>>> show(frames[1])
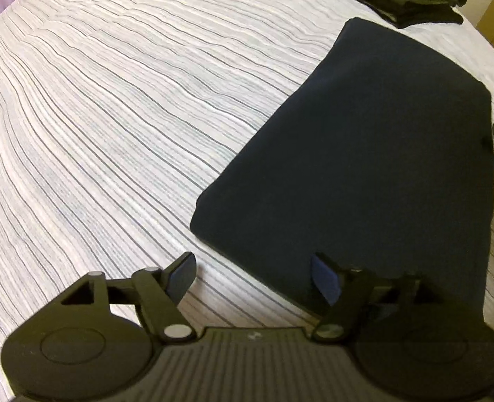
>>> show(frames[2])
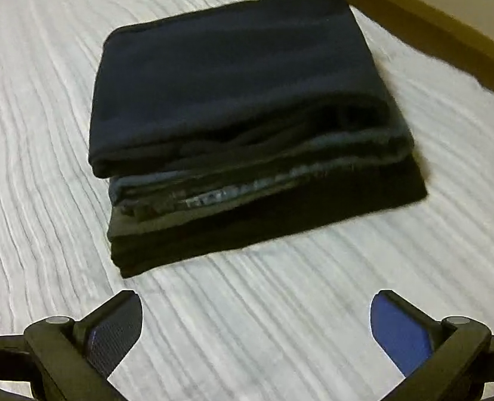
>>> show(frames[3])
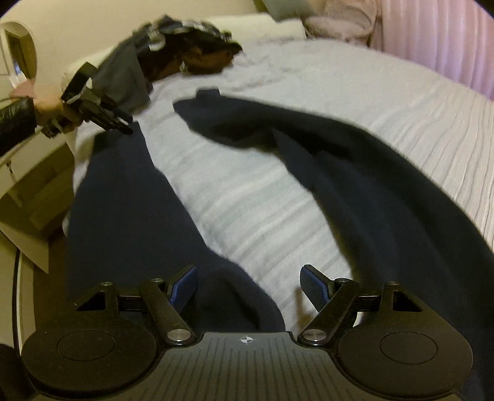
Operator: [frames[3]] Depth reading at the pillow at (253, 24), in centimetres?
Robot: roughly 98.5 cm
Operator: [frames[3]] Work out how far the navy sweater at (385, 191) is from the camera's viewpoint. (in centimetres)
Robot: roughly 22.5 cm
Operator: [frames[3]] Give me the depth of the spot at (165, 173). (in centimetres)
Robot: roughly 31.5 cm
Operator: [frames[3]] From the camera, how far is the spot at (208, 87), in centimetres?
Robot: roughly 52.7 cm
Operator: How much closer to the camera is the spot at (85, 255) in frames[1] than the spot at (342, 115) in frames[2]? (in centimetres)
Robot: 18.6 cm
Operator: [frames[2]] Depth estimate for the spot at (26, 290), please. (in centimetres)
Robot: roughly 46.7 cm
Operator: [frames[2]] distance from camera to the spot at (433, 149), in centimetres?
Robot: roughly 46.1 cm
